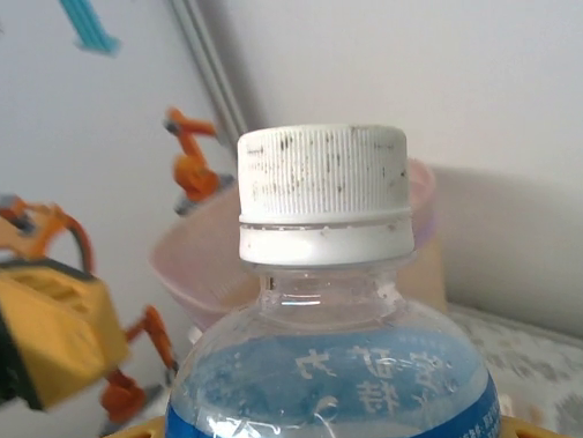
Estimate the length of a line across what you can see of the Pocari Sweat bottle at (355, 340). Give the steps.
Real span: about 4.9 cm
Edges: (200, 340), (466, 340)
Span in the image = 466 - 200 = 266 px
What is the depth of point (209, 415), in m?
0.068
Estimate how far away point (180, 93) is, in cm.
72.4
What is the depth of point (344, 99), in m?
0.669
